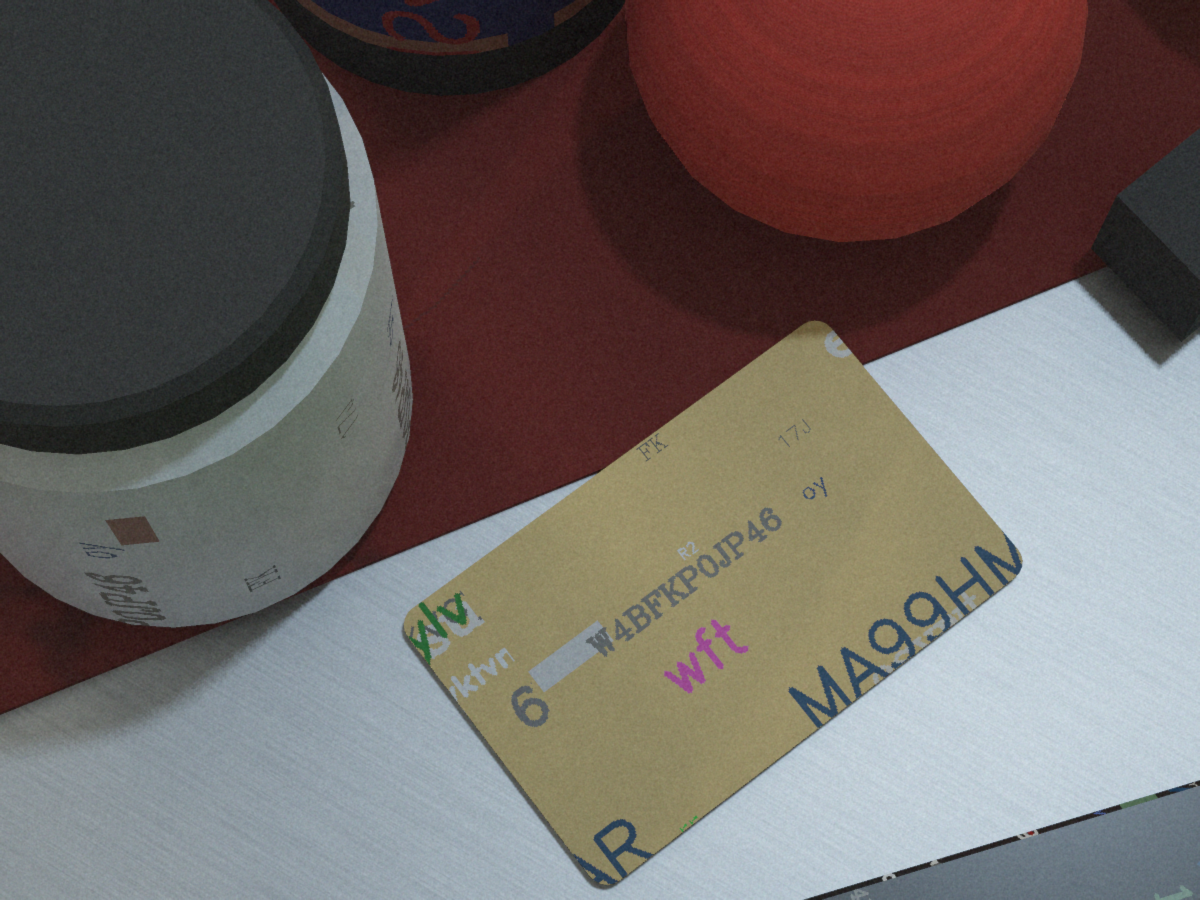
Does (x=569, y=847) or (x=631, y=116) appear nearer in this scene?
(x=569, y=847)

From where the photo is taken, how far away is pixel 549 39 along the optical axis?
417mm

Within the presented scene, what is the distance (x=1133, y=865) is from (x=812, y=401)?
113mm

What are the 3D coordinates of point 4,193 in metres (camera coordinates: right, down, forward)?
(-0.075, -0.032, 0.315)

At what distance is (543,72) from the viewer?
0.427 m

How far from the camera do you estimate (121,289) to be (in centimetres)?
31.1

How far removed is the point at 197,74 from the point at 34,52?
0.021 m

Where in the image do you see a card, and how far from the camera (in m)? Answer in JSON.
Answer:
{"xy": [711, 600], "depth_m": 0.398}

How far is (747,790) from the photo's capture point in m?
0.391

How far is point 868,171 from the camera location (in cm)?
37.1

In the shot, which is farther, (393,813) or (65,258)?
(393,813)

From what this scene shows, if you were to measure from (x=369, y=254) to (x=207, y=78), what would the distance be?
0.105 feet

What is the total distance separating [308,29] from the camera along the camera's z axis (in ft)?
1.387

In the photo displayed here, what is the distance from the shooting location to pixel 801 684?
39.4 centimetres

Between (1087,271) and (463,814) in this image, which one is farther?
(1087,271)

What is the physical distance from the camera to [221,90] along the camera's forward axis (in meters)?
0.319

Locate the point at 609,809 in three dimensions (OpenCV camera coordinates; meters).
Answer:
(0.001, 0.056, 0.387)

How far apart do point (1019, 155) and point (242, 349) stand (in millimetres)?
134
